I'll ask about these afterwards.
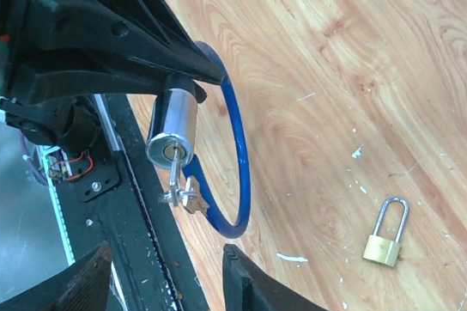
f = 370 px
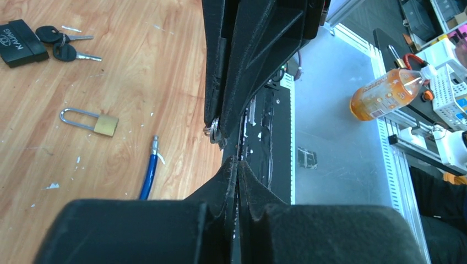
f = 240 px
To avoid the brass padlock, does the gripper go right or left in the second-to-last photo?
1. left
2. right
1.
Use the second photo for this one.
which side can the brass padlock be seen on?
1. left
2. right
1.
